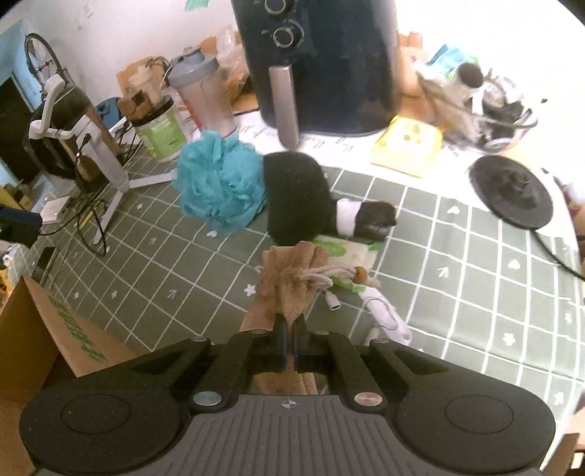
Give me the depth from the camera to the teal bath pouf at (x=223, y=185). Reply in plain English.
From where the picture was taken, the teal bath pouf at (x=223, y=185) is about 30.6 cm away.
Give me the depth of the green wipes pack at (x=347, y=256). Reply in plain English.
From where the picture was taken, the green wipes pack at (x=347, y=256) is about 27.9 cm away.
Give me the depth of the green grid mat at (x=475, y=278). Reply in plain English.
From where the picture was taken, the green grid mat at (x=475, y=278) is about 25.7 cm away.
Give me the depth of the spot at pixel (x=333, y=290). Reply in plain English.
From where the picture was taken, the spot at pixel (x=333, y=290) is about 28.7 cm away.
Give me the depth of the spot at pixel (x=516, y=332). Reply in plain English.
From where the picture was taken, the spot at pixel (x=516, y=332) is about 21.1 cm away.
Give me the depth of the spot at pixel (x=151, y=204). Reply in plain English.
From where the picture was taken, the spot at pixel (x=151, y=204) is about 44.3 cm away.
